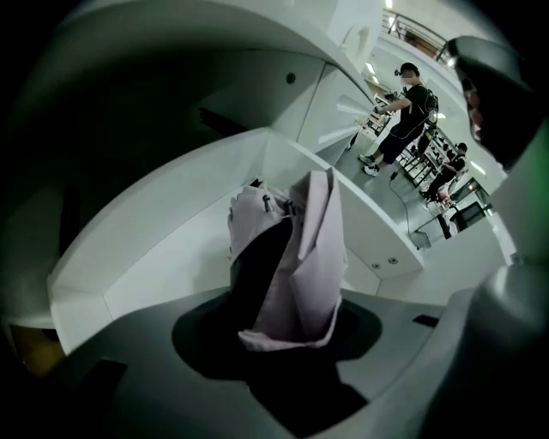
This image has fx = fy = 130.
- Work out how far the umbrella at column 299, row 256 is from the camera's viewpoint.
Options: 2.6 in | 5.6 in | 11.8 in | 24.9 in
- 2.6 in
- What's the distance to the drawer wall at column 171, row 223 from the camera position?
Options: 4.4 in | 6.1 in | 12.2 in | 8.6 in
- 6.1 in
- What's the camera's distance to the spot at column 311, row 158?
Options: 7.0 in | 13.0 in
- 7.0 in
- Guess how far the spot at column 370, row 135 is from the lens.
Options: 24.8 in | 94.0 in | 48.3 in
- 94.0 in
- the camera and the spot at column 383, row 249 more than 10 in apart?
Options: Yes | No
- No
- Which is farther from the spot the photo was taken from, the spot at column 158, row 195 or the spot at column 274, row 143?
Options: the spot at column 274, row 143 | the spot at column 158, row 195
- the spot at column 274, row 143
- how far is the umbrella at column 299, row 256 from the spot at column 383, row 249 in real life
Options: 14.9 in | 3.8 in | 7.5 in
- 7.5 in
